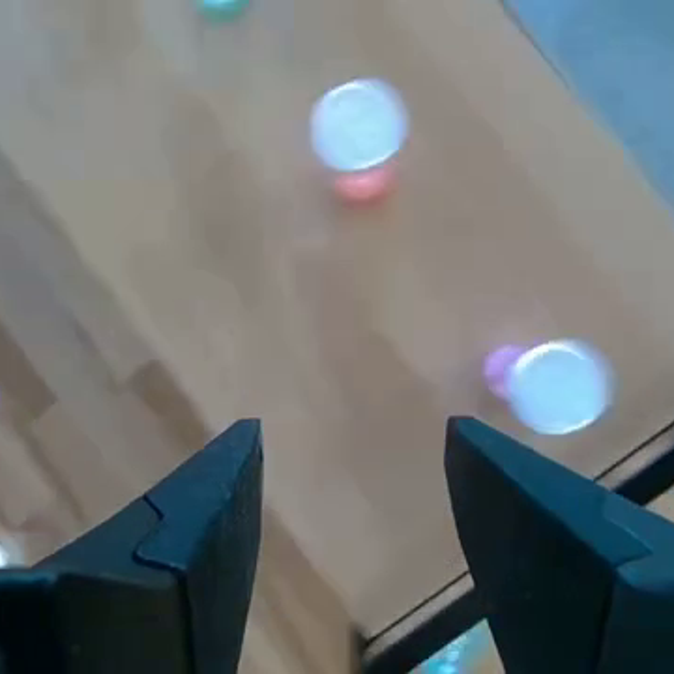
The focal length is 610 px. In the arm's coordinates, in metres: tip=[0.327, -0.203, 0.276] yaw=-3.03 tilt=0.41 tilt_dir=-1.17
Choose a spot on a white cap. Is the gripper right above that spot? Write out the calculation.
White cap: at (358, 118)
Going straight down, the gripper lands at: (373, 394)
Gap right in the image ≈ -0.003 m
Gap up in the image ≈ 0.087 m
Image right, in the arm's axes = (cos(yaw), sin(yaw)) = (cos(-3.03), sin(-3.03)) = (-0.994, -0.111)
Image up, in the arm's axes = (-sin(yaw), cos(yaw)) = (0.111, -0.994)
Move = gap right * image right + gap up * image up = -0.003 * (-0.994, -0.111) + 0.087 * (0.111, -0.994) = (0.013, -0.086) m
Target = tip + move = (0.327, -0.203) + (0.013, -0.086) = (0.340, -0.289) m
Distance to move = sqrt(0.013^2 + (-0.086)^2) = 0.087 m
Lined up (within 0.02 m)? 0.087 >= 0.02, so no
